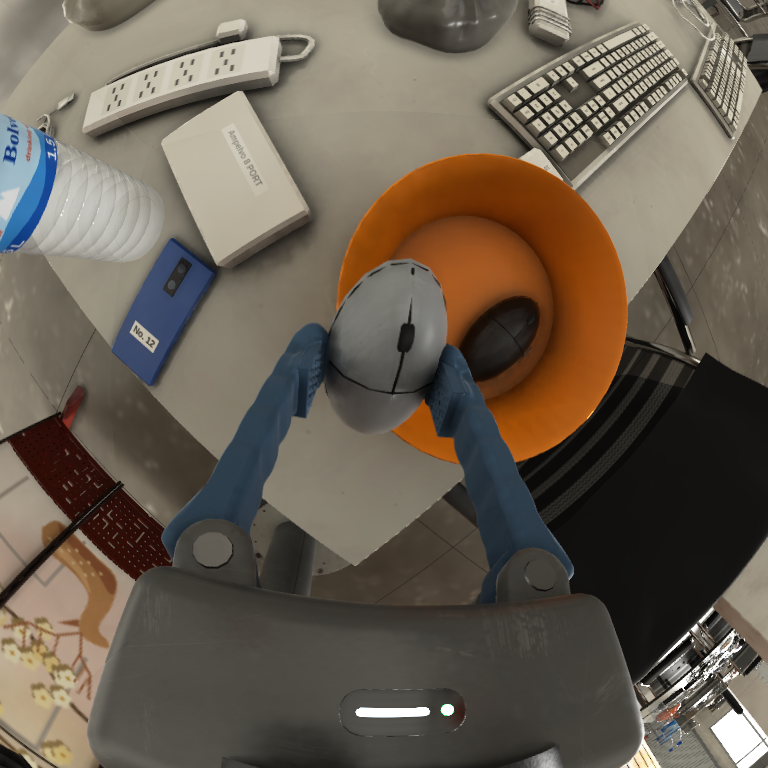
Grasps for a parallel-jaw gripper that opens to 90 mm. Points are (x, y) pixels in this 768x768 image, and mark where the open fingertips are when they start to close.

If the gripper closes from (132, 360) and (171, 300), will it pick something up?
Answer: No

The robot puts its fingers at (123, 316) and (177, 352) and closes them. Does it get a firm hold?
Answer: Yes

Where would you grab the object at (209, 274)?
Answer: [[131, 301], [185, 339]]

